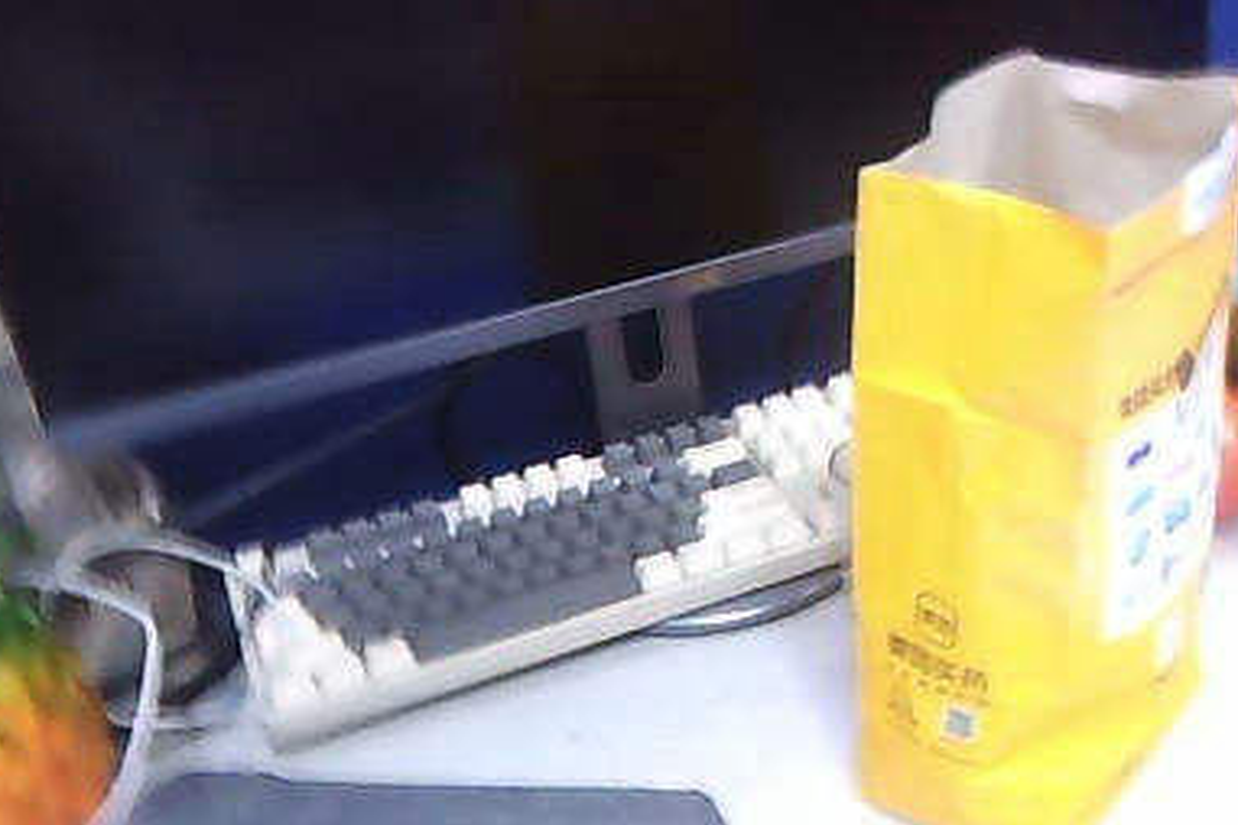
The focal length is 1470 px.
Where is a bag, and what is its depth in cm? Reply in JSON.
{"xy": [1047, 251], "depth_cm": 45.4}
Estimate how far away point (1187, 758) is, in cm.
63.4
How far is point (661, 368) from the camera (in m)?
0.845
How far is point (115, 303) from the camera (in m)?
0.628
